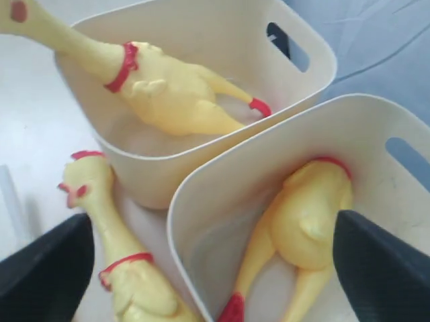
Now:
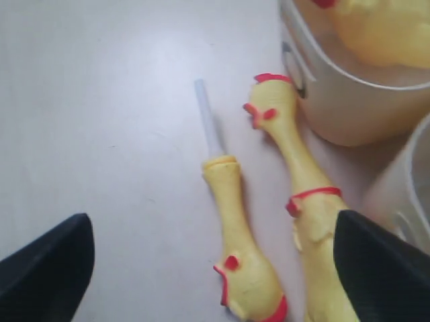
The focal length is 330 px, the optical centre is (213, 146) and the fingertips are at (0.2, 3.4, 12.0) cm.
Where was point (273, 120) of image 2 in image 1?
[85, 196]
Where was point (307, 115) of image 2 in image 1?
[123, 185]
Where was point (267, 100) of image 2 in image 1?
[80, 178]
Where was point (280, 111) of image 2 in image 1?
[92, 186]
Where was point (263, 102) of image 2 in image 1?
[76, 180]
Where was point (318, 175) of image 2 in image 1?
[128, 244]
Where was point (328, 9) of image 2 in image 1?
[117, 93]
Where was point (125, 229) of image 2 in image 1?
out of view
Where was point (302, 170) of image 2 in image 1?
[113, 242]
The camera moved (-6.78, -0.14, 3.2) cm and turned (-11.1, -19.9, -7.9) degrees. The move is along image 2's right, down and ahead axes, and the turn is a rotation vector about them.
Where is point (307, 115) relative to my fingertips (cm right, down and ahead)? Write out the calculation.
In image 1: (123, 185)
Lens distortion: small
Without the rotation = (123, 185) rotated by (11.1, 19.9, 7.9) degrees = (240, 116)
Disparity in x = 240 - 307 = -67 px
Pixels from centre = 240 - 213 = 27 px
Depth = (focal length × move right - pixels from centre × move ahead) / disparity = (330 × (-6.78) - 27 × 3.2) / (-67) = (-2237.4 - 86.4) / (-67) = -2323.8 / (-67) = 34.7 cm
Right of the camera = (x - centre x) × depth / focal length = (307 - 213) × 34.7 / 330 = 9.9 cm
Down from the camera = (y - centre y) × depth / focal length = (115 - 146) × 34.7 / 330 = -3.3 cm
Offset = (right, down, depth) - fingertips = (9.9, -3.3, 34.7) - (0.2, 3.4, 12.0) = (9.7, -6.7, 22.7) cm
If I closed now, would that point be between the fingertips? no
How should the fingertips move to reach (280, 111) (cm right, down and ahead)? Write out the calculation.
In image 1: (92, 186)
Lens distortion: small
Without the rotation = (92, 186) rotated by (11.1, 19.9, 7.9) degrees = (212, 113)
Disparity in x = 212 - 280 = -68 px
Pixels from centre = 212 - 213 = -1 px
Depth = (focal length × move right - pixels from centre × move ahead) / disparity = (330 × (-6.78) - (-1) × 3.2) / (-68) = (-2237.4 - (-3.2)) / (-68) = -2234.2 / (-68) = 32.9 cm
Right of the camera = (x - centre x) × depth / focal length = (280 - 213) × 32.9 / 330 = 6.7 cm
Down from the camera = (y - centre y) × depth / focal length = (111 - 146) × 32.9 / 330 = -3.5 cm
Offset = (right, down, depth) - fingertips = (6.7, -3.5, 32.9) - (0.2, 3.4, 12.0) = (6.5, -6.9, 20.9) cm
If I closed now, would that point be between the fingertips? no
